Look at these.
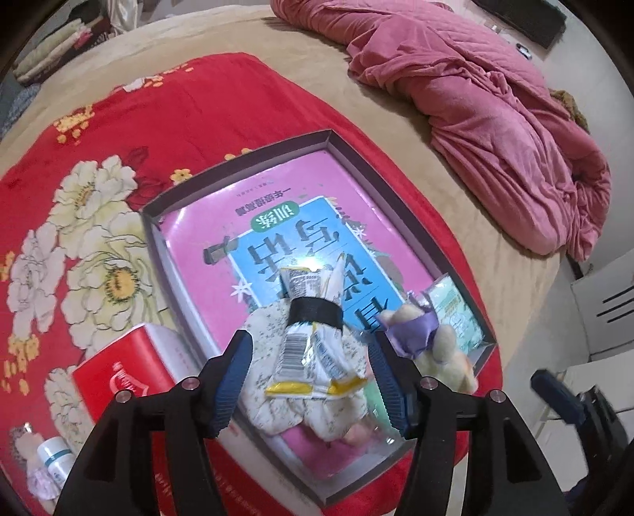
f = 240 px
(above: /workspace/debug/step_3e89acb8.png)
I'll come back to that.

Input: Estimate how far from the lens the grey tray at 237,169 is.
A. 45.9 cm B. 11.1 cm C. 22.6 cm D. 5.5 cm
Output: C
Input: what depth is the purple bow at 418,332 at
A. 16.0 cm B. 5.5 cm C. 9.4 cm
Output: A
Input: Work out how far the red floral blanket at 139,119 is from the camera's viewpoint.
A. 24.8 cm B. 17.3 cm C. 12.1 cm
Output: A
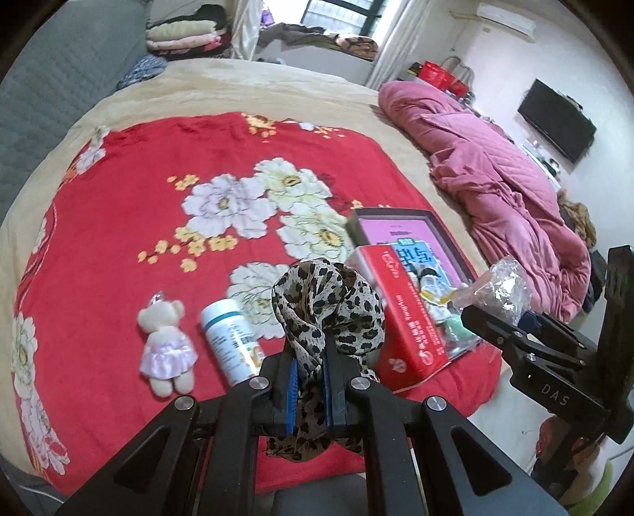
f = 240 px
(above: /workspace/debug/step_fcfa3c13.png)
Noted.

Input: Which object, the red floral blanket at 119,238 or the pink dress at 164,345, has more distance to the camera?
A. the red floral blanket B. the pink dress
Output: A
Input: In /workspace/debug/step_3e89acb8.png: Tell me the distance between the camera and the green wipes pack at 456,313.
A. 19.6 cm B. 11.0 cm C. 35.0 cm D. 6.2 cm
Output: A
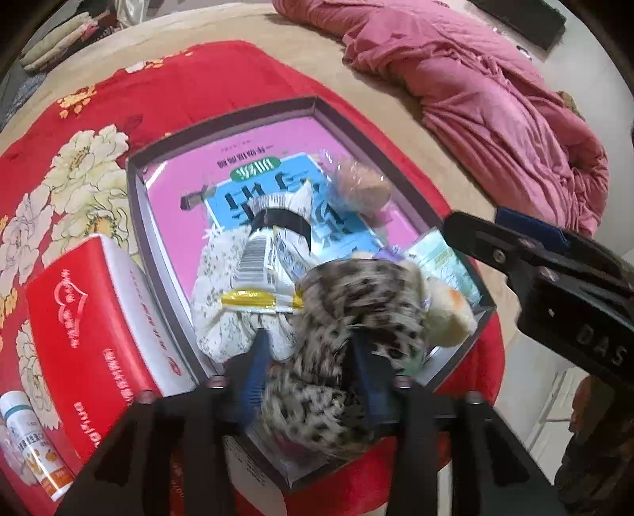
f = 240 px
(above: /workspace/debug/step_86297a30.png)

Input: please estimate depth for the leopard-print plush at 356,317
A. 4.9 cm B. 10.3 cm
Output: B
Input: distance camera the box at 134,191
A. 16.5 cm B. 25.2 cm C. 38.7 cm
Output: A
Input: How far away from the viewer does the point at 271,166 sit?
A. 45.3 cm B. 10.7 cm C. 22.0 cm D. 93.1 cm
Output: C
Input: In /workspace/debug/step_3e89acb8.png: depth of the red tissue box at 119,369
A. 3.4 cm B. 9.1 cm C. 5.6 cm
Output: B
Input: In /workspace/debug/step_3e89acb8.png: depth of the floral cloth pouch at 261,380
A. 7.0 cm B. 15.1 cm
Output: B
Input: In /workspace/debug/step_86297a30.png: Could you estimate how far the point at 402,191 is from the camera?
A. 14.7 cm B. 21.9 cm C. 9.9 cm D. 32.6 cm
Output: B
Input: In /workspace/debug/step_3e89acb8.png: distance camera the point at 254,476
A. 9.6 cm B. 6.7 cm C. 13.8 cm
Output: A
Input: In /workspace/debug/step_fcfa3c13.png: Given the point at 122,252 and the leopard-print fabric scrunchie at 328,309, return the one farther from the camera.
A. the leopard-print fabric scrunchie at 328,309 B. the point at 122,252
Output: B
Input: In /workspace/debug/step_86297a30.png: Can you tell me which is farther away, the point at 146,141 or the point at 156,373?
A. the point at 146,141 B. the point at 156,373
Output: A
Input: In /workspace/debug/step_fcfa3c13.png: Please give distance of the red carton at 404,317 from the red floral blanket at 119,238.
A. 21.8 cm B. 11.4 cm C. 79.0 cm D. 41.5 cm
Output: D
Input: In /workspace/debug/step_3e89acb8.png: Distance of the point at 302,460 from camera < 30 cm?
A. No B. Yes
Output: B
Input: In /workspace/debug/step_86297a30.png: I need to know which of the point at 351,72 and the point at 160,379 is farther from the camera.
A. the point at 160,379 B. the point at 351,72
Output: B
